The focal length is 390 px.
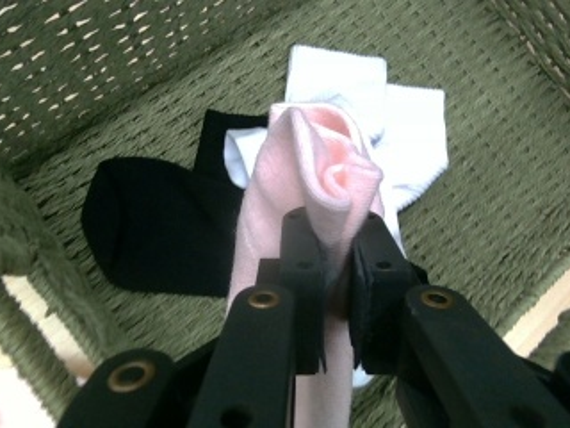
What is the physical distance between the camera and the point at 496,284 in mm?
247

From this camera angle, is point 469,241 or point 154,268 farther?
point 469,241

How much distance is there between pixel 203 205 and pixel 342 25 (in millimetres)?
178

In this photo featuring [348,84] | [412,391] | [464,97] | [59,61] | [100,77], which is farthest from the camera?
[464,97]

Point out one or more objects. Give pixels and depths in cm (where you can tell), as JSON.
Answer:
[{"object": "black sock", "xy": [150, 222], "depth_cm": 23.2}, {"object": "pink sock", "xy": [319, 191]}]

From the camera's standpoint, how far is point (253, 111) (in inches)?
10.59

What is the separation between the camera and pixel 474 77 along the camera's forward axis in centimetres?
30.3

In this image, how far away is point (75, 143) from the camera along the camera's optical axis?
0.807 feet

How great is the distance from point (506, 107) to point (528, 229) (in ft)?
0.320

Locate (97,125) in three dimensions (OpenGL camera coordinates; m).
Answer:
(-0.121, 0.057, -0.250)

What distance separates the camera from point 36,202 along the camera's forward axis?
0.236 m

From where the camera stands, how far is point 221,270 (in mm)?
237

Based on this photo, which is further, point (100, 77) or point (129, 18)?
point (100, 77)

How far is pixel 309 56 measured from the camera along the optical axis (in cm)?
26.9

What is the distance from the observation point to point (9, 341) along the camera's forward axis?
0.123 m

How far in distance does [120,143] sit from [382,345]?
22.4 centimetres

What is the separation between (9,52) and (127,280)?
0.128 meters

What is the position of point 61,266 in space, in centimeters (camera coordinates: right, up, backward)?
(-11.3, -2.7, -19.7)
